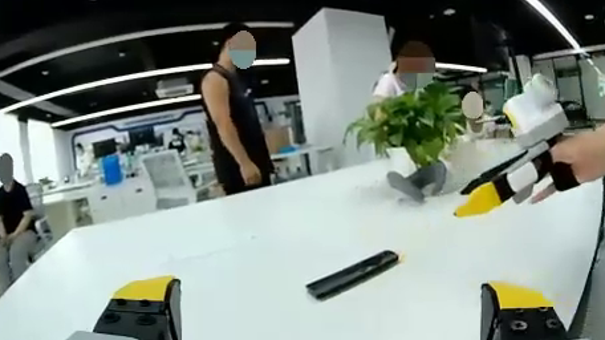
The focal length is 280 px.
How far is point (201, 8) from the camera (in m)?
2.61
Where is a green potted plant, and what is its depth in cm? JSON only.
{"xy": [418, 121], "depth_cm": 74.9}
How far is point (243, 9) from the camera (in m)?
2.90
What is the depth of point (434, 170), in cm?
73.1
